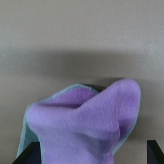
**Quick one: fingertip distance to the purple folds at 82,137?
Options: 3.3 cm | 1.6 cm | 0.8 cm**
3.3 cm

